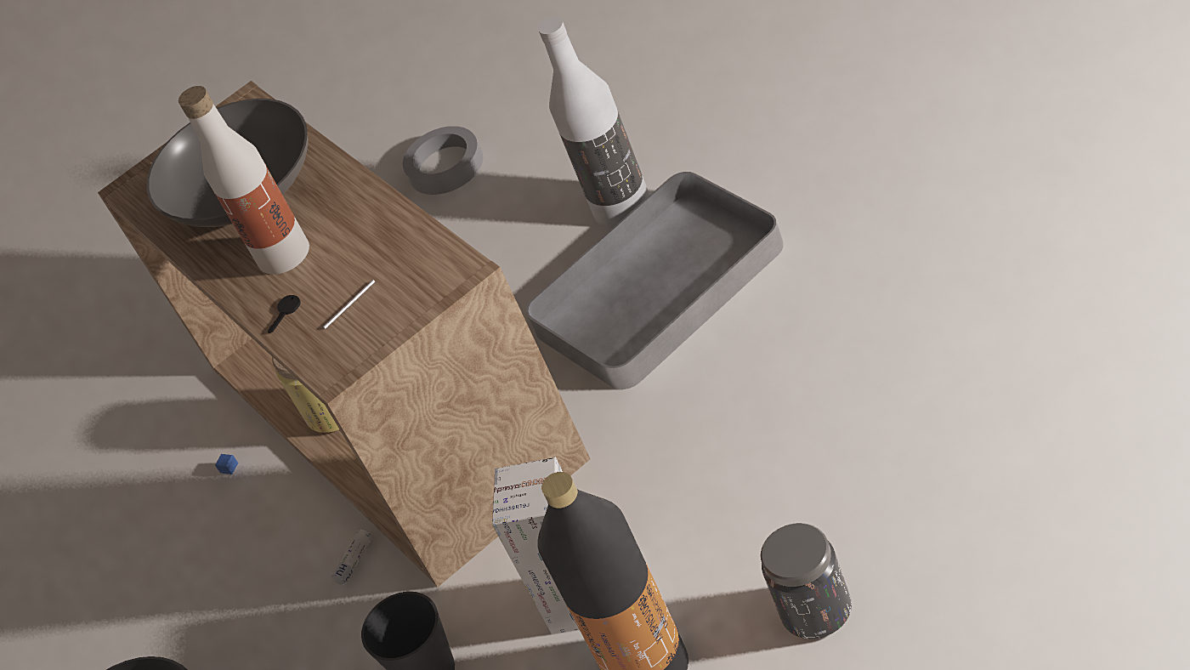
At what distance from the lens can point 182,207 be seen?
7.428ft

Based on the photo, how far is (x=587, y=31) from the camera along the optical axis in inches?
111.07

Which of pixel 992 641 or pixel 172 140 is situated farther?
pixel 172 140

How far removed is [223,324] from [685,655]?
80.5 cm

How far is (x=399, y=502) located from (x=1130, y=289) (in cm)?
83.3

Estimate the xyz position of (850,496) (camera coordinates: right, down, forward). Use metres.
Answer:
(0.271, 0.171, 2.154)

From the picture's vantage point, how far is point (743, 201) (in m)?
2.446

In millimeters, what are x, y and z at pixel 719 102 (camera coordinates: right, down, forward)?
(162, -303, 2639)

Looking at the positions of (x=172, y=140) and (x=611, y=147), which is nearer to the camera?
(x=172, y=140)

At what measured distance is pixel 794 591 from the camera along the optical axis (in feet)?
6.510

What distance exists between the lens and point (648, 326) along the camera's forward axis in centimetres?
240.4

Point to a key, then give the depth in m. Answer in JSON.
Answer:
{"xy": [286, 309], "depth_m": 2.117}

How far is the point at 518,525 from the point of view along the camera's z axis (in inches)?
79.09

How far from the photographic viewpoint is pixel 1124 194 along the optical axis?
2326 mm

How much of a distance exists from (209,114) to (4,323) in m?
0.874

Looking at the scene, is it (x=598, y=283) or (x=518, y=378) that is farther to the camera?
(x=598, y=283)

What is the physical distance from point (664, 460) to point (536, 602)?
25.1 centimetres

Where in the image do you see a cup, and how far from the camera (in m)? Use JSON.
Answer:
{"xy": [407, 634], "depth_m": 2.161}

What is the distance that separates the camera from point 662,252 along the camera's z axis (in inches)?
97.64
